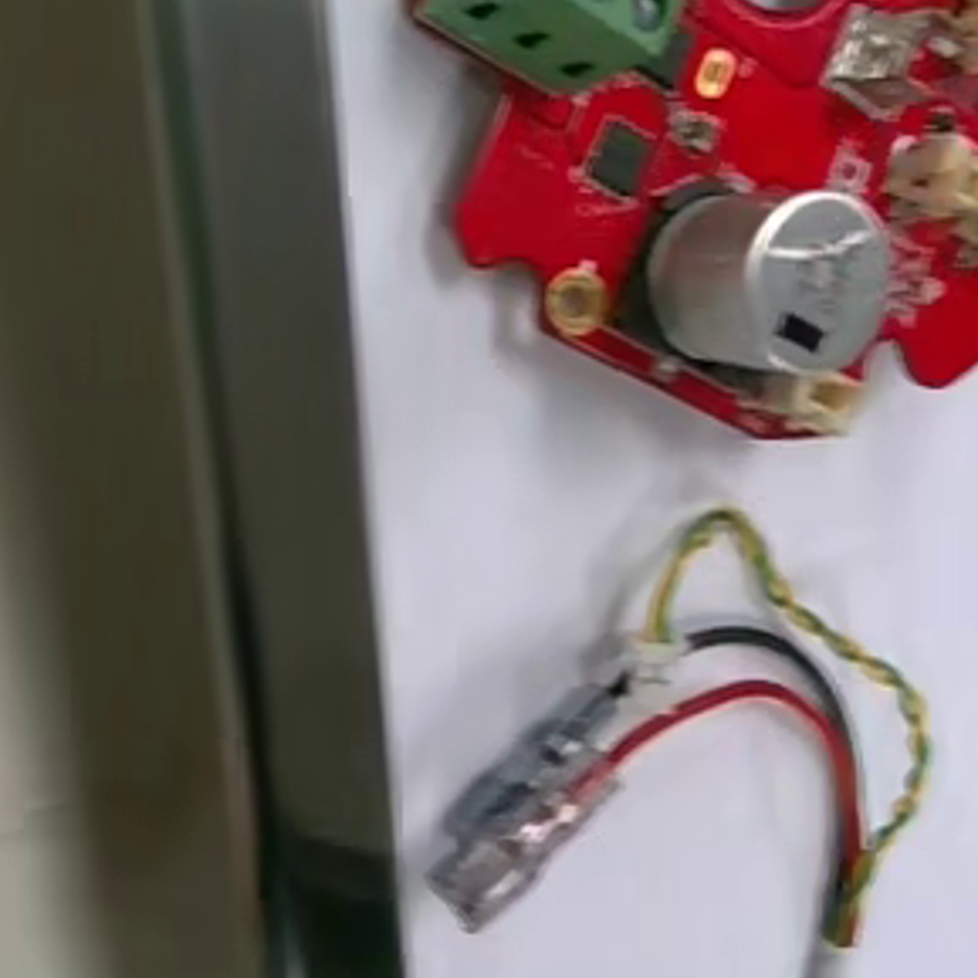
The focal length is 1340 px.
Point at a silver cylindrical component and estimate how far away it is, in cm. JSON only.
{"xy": [722, 275], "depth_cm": 12.9}
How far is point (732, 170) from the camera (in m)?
0.140
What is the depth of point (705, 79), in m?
0.136
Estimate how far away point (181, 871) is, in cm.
13.0
